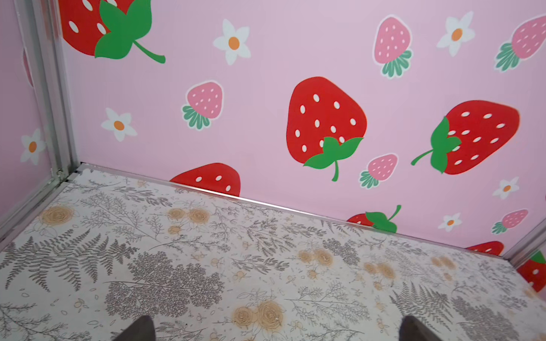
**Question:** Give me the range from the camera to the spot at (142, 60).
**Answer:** 450 mm

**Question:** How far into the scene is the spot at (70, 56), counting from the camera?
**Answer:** 441 mm

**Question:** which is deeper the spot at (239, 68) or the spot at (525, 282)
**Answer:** The spot at (525, 282)

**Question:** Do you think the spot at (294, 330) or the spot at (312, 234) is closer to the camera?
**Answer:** The spot at (294, 330)

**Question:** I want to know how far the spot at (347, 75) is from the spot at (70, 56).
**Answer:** 483 mm

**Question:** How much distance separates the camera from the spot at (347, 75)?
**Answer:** 480 mm

